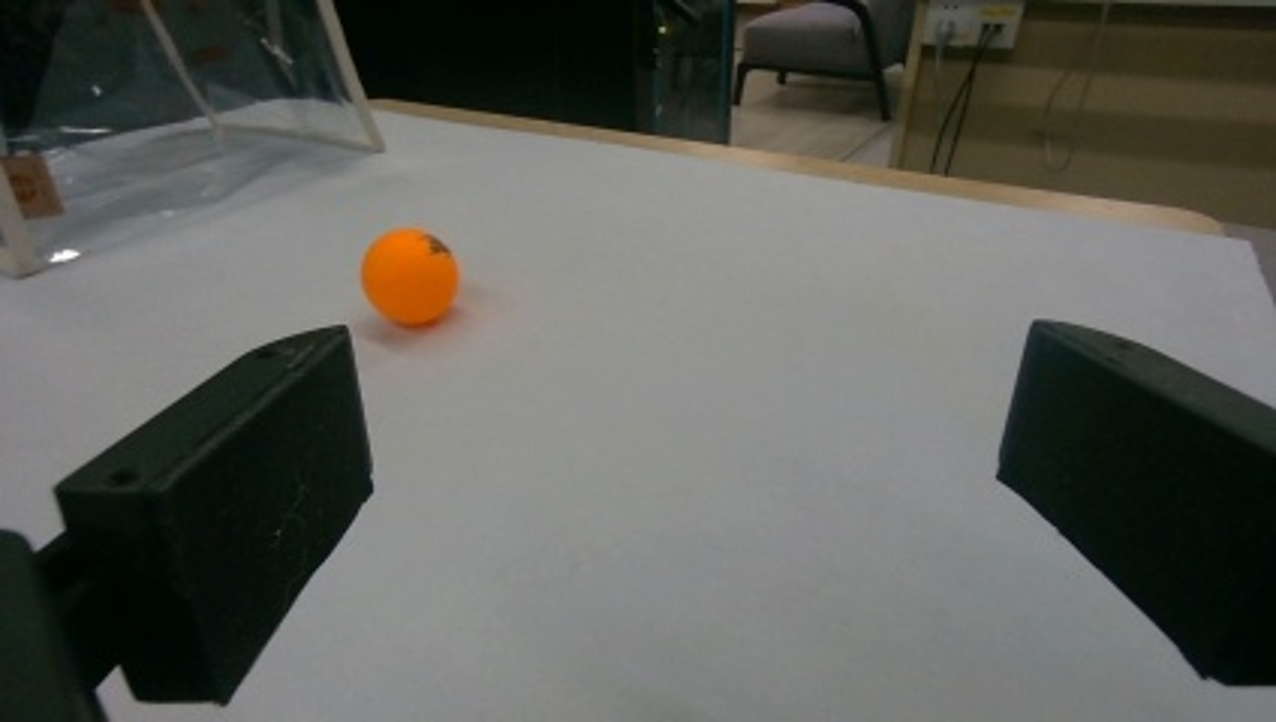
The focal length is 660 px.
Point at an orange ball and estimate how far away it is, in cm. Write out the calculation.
Pixel: (410, 263)
Edges: (375, 241), (443, 309)
Apparent size = sqrt((443 - 375)^2 + (309 - 241)^2) = 96 px
True size ≈ 3.9 cm
Distance from the camera = focal length * true size / apparent size = 660 * 3.9 / 96 = 26.8 cm
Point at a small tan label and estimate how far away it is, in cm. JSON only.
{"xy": [34, 188], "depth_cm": 33.5}
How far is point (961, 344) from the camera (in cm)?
26.0
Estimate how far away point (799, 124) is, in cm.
317.5
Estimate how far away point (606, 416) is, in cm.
23.1
